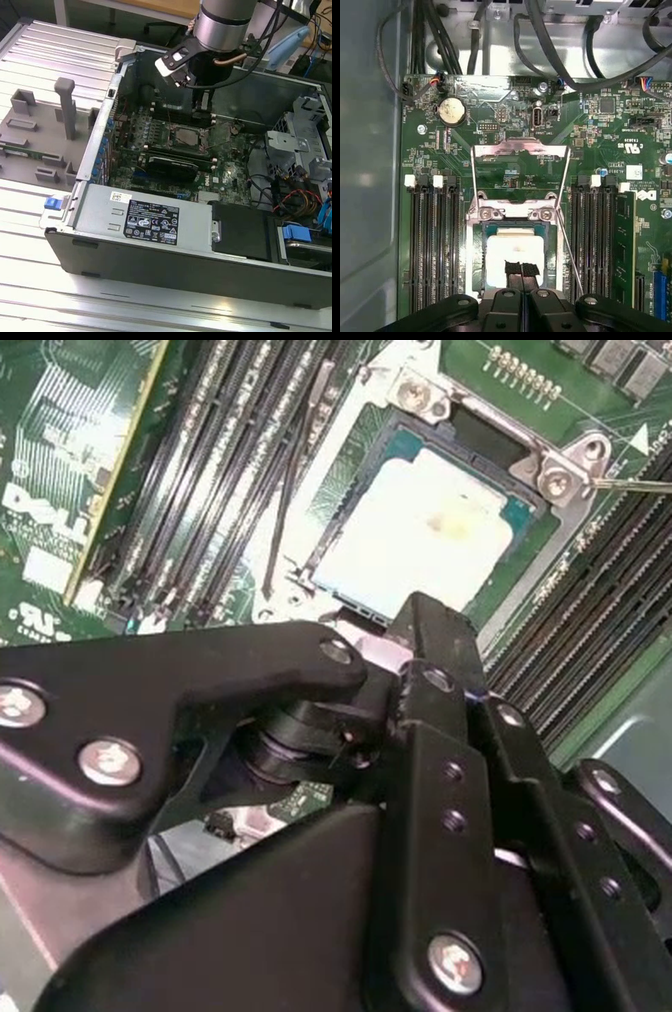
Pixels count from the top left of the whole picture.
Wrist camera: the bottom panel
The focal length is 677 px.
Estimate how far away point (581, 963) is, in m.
0.078
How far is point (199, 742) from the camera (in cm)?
9.7
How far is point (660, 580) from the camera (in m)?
0.206
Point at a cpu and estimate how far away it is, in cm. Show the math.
Location: (414, 533)
Edges: (376, 611), (466, 473)
Span in pixels = √((466 - 376)² + (611 - 473)²) = 165 px
Physical span ≈ 4.9 cm
Depth = focal length × physical span / span in pixels = 677 × 4.9 / 165 = 20.1 cm
